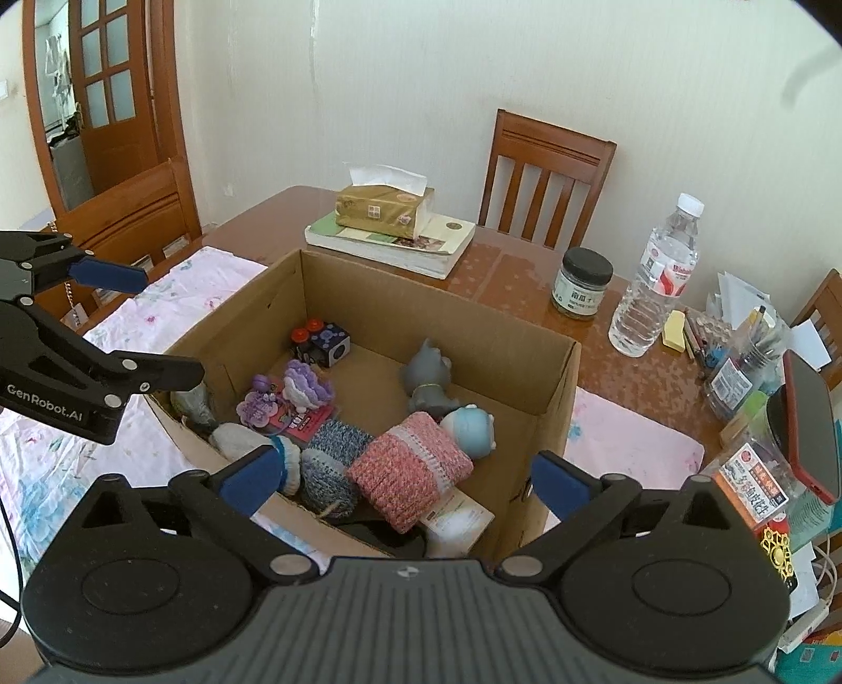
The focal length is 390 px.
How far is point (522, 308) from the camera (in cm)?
50.7
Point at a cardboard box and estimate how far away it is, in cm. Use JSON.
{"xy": [515, 369], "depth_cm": 34.7}
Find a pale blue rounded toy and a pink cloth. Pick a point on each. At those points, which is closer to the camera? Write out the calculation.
Pale blue rounded toy: at (469, 423), depth ≈ 31.4 cm
Pink cloth: at (404, 471), depth ≈ 26.5 cm
Compare the depths: 26.5 < 31.4
Closer: pink cloth
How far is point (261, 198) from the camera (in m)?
1.722
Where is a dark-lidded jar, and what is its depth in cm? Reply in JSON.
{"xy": [583, 279], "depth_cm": 45.4}
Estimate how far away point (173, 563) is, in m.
0.050
